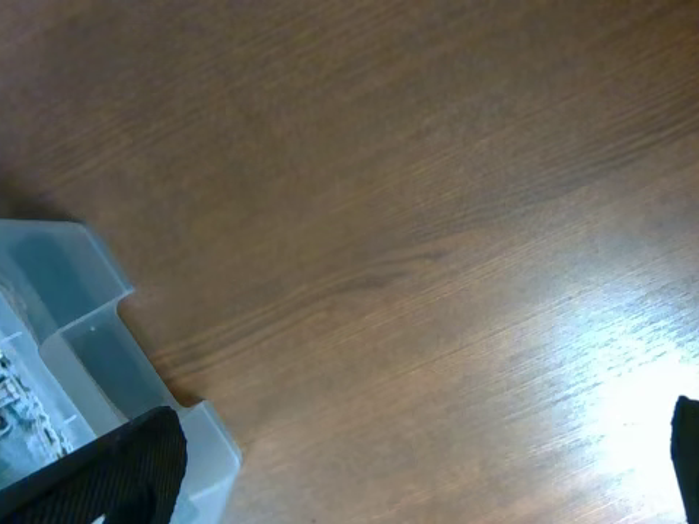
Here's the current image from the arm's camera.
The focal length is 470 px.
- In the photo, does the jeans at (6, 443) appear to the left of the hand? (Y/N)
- Y
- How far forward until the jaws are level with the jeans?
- approx. 13.6cm
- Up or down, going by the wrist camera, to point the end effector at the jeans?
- down
